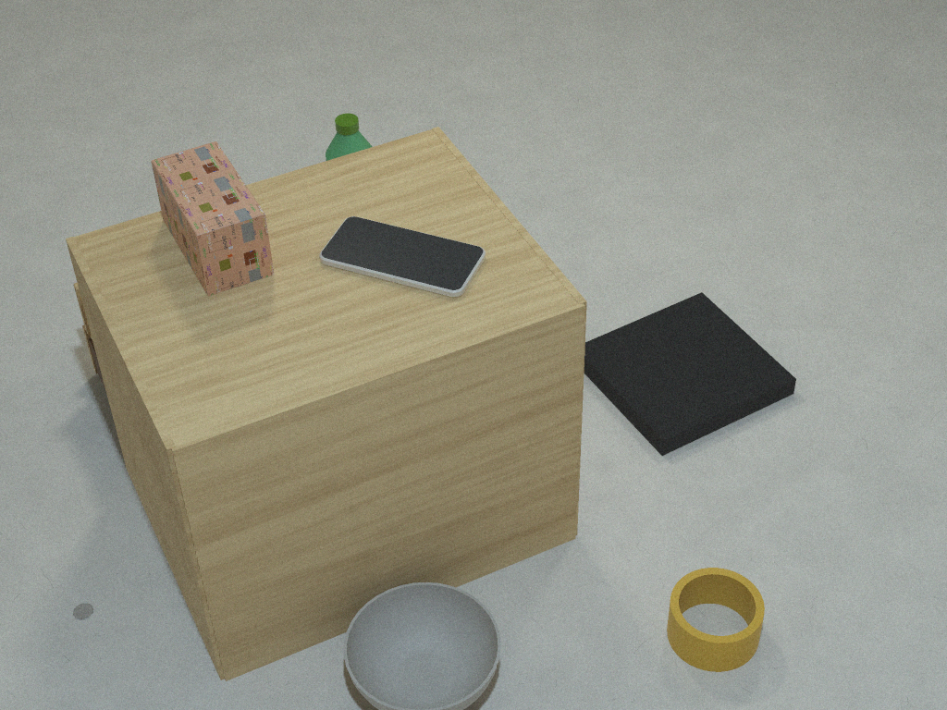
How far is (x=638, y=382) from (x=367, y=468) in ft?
1.543

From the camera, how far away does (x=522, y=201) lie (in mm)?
2053

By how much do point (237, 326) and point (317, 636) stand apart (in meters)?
0.346

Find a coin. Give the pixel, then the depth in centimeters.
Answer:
(83, 611), 156.0 centimeters

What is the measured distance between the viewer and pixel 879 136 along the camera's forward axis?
84.53 inches

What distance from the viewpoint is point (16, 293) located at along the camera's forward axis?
1935mm

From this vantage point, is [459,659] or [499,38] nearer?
[459,659]

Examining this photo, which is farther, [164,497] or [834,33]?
[834,33]

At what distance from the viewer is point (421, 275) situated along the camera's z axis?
141.3cm

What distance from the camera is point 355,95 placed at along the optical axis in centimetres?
225.1

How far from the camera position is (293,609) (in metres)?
1.474

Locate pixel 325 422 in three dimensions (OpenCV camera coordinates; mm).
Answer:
(-131, 59, 1328)

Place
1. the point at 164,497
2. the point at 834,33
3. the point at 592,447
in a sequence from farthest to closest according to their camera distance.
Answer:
the point at 834,33, the point at 592,447, the point at 164,497

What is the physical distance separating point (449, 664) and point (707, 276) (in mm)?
677

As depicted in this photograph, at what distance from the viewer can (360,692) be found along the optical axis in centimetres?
142.6

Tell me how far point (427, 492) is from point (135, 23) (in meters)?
1.270

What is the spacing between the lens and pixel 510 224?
4.856ft

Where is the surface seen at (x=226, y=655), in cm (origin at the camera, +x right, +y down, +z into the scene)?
(-24.2, 29.4, 147.1)

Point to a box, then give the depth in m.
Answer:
(684,373), 1.765 m
